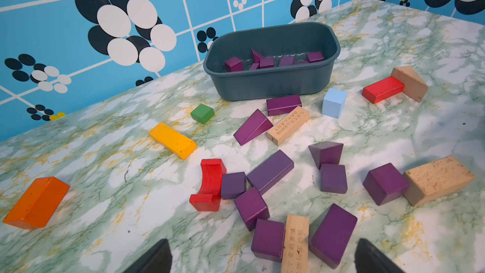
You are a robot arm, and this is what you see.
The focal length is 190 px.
Between the light-blue cube at x=335, y=97 and the red arch block at x=205, y=200, the one farther from the gripper's fingertips is the light-blue cube.
Since the yellow bar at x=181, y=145 won't move, the light-blue cube at x=335, y=97 must go to the left in the image to meet it.
the on-screen vertical direction for getting the yellow bar to the light-blue cube at x=335, y=97 is up
